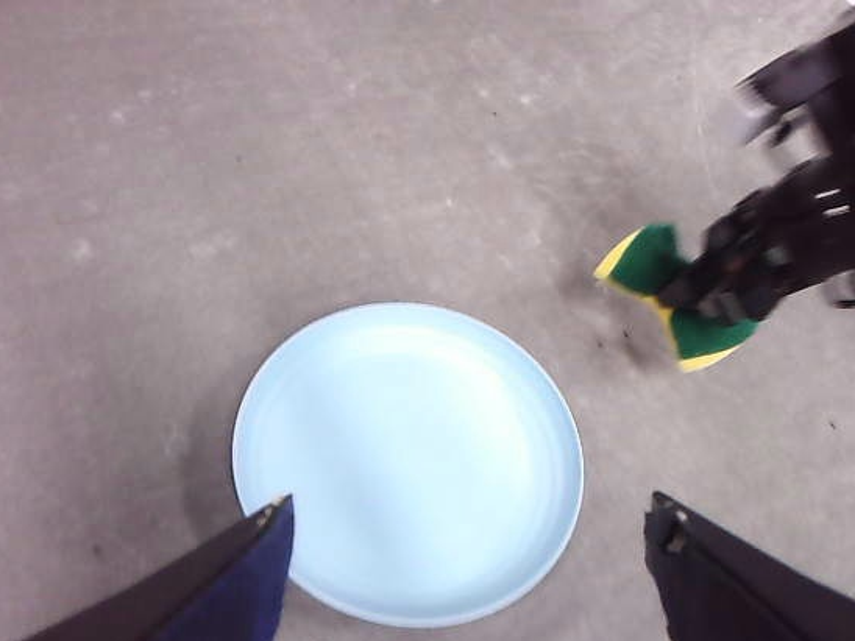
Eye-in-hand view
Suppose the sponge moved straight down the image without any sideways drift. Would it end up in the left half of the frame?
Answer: no
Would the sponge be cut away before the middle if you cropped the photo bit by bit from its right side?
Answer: yes
